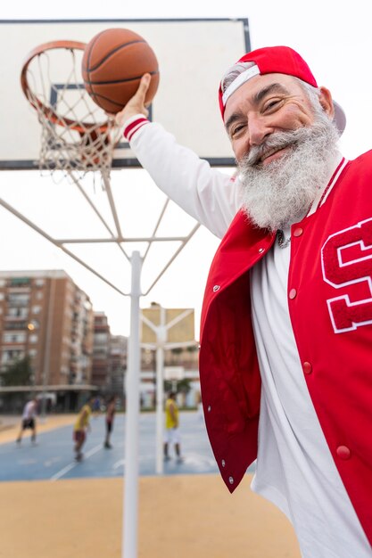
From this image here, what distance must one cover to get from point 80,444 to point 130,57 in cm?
1000

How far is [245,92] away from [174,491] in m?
6.24

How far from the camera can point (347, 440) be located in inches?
28.5

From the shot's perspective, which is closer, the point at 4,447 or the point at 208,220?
the point at 208,220

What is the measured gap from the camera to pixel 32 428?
13430 mm

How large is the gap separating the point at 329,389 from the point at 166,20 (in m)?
3.77

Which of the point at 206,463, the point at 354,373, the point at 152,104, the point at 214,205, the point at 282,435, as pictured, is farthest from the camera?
the point at 206,463

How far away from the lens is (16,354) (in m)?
39.8

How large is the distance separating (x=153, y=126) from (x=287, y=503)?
4.77ft

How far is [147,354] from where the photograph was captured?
38906 millimetres

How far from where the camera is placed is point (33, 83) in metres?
2.83

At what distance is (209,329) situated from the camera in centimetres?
102

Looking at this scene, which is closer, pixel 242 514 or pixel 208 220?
pixel 208 220

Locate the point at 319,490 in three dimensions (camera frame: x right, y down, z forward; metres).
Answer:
(0.31, 0.49, 0.83)

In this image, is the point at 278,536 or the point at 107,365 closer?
the point at 278,536

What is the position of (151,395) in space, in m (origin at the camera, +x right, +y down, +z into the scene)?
(-4.37, 14.63, 45.50)

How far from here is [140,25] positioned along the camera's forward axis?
331 centimetres

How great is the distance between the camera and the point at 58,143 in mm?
2791

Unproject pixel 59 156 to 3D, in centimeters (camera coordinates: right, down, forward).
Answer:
(-97, -94, 279)

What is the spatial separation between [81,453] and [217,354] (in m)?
10.8

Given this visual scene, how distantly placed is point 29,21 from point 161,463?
7.41 metres

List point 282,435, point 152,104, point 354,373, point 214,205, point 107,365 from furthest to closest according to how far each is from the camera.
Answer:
1. point 107,365
2. point 152,104
3. point 214,205
4. point 282,435
5. point 354,373

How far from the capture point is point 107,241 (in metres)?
3.40
